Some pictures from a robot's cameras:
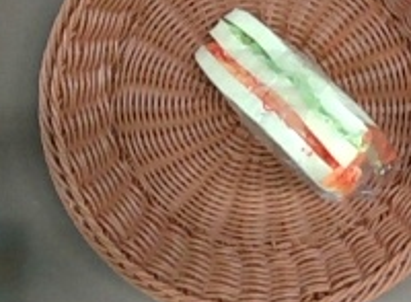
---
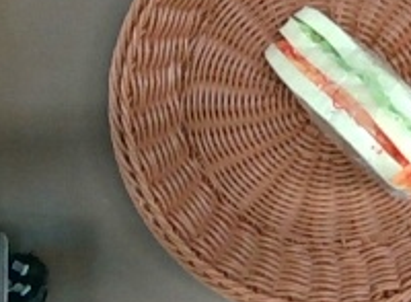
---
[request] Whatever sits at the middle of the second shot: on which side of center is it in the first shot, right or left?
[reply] left
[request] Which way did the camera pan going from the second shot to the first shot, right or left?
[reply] right
